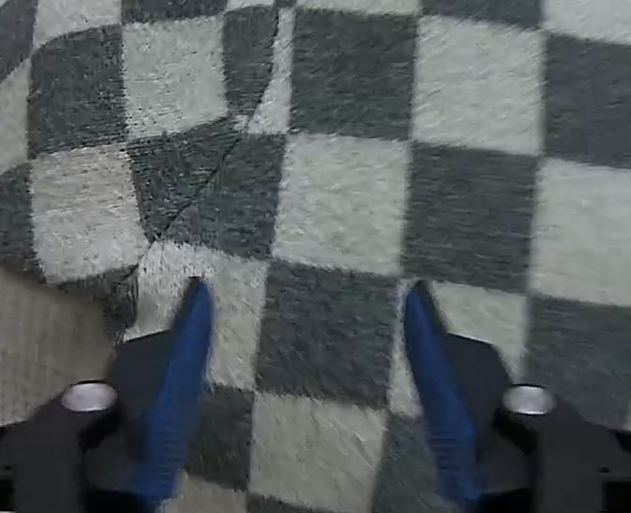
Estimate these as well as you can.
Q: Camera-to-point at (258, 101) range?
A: I'd say 21.3cm.
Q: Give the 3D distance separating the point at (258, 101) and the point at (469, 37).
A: That's roughly 9.0cm.
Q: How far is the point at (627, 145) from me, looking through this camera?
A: The point at (627, 145) sits about 19.6cm away.
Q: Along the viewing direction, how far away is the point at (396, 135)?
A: Roughly 21.3cm from the viewpoint.
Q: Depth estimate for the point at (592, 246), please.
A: Looks like 20.1cm.
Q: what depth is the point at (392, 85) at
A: Somewhere near 21.3cm.
